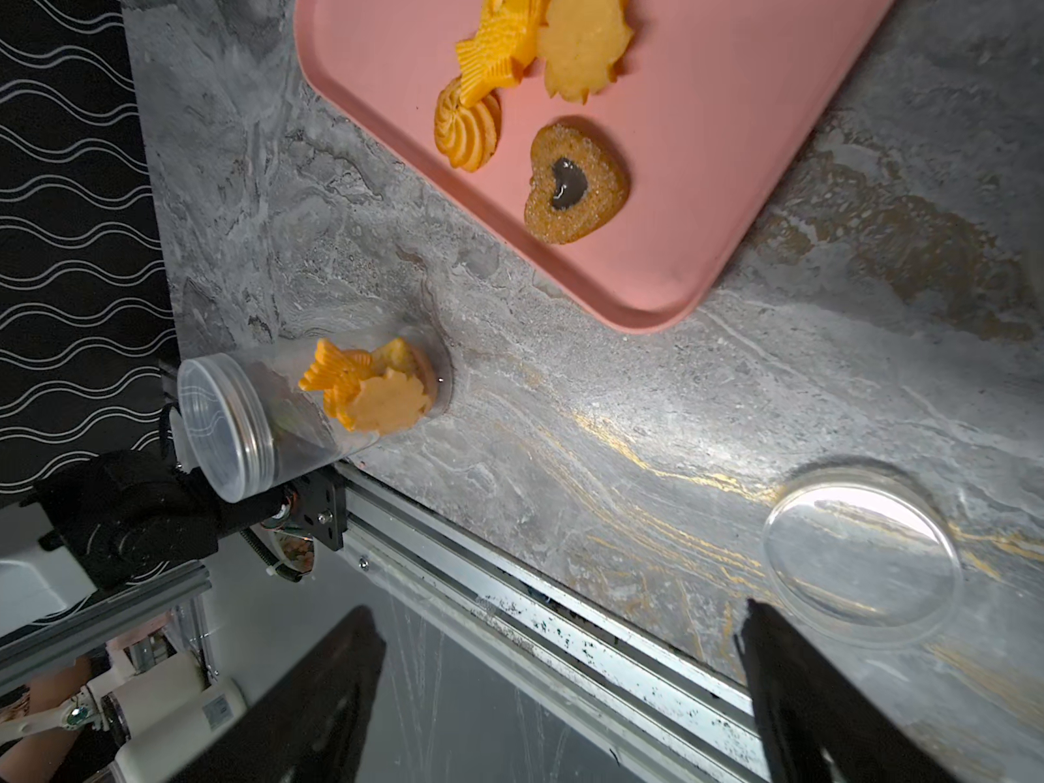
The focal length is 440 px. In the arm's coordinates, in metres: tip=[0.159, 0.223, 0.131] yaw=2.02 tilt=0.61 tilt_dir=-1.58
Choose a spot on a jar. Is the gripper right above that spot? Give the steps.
Jar: at (264, 433)
Spot straight below the gripper: (713, 453)
Error right in the picture ≈ -0.172 m
Error up in the picture ≈ 0.006 m
Picture right, in the arm's axes = (cos(yaw), sin(yaw)) = (cos(2.02), sin(2.02)) = (-0.434, 0.901)
Picture up, in the arm's axes = (-sin(yaw), cos(yaw)) = (-0.901, -0.434)
Move = error right · picture right + error up · picture up = -0.172 · (-0.434, 0.901) + 0.006 · (-0.901, -0.434) = (0.069, -0.158) m
Goal = tip + move = (0.159, 0.223) + (0.069, -0.158) = (0.228, 0.065) m
Length of the move = √(0.069² + (-0.158)²) = 0.172 m
Lined up (within 0.02 m)? 0.172 ≥ 0.02, so no
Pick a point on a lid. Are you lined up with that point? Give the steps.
Lid: at (864, 569)
Spot straight below the gripper: (713, 453)
Error right in the picture ≈ 0.062 m
Error up in the picture ≈ -0.033 m
Picture right, in the arm's axes = (cos(yaw), sin(yaw)) = (cos(2.02), sin(2.02)) = (-0.434, 0.901)
Picture up, in the arm's axes = (-sin(yaw), cos(yaw)) = (-0.901, -0.434)
Move = error right · picture right + error up · picture up = 0.062 · (-0.434, 0.901) + (-0.033) · (-0.901, -0.434) = (0.003, 0.070) m
Goal = tip + move = (0.159, 0.223) + (0.003, 0.070) = (0.162, 0.293) m
Length of the move = √(0.003² + 0.070²) = 0.070 m
Lined up (within 0.02 m)? 0.070 ≥ 0.02, so no
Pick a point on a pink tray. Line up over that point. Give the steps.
Pink tray: at (734, 72)
Spot straight below the gripper: (713, 453)
Error right in the picture ≈ -0.002 m
Error up in the picture ≈ 0.142 m
Picture right, in the arm's axes = (cos(yaw), sin(yaw)) = (cos(2.02), sin(2.02)) = (-0.434, 0.901)
Picture up, in the arm's axes = (-sin(yaw), cos(yaw)) = (-0.901, -0.434)
Move = error right · picture right + error up · picture up = -0.002 · (-0.434, 0.901) + 0.142 · (-0.901, -0.434) = (-0.127, -0.063) m
Goal = tip + move = (0.159, 0.223) + (-0.127, -0.063) = (0.032, 0.160) m
Length of the move = √((-0.127)² + (-0.063)²) = 0.142 m
Lined up before the move (within 0.02 m)? 0.142 ≥ 0.02, so no
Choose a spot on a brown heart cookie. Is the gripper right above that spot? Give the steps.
Brown heart cookie: at (577, 197)
Spot straight below the gripper: (713, 453)
Error right in the picture ≈ -0.064 m
Error up in the picture ≈ 0.105 m
Picture right, in the arm's axes = (cos(yaw), sin(yaw)) = (cos(2.02), sin(2.02)) = (-0.434, 0.901)
Picture up, in the arm's axes = (-sin(yaw), cos(yaw)) = (-0.901, -0.434)
Move = error right · picture right + error up · picture up = -0.064 · (-0.434, 0.901) + 0.105 · (-0.901, -0.434) = (-0.067, -0.103) m
Goal = tip + move = (0.159, 0.223) + (-0.067, -0.103) = (0.092, 0.120) m
Length of the move = √((-0.067)² + (-0.103)²) = 0.123 m
Lined up (within 0.02 m)? 0.123 ≥ 0.02, so no
